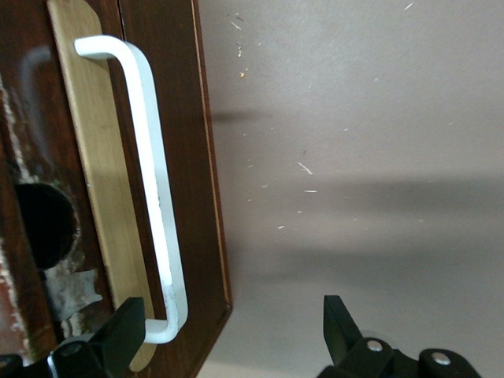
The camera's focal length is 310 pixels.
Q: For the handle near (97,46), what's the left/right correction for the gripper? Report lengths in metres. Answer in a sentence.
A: The sideways correction needed to align the end effector with the handle near (97,46) is 0.061 metres left.
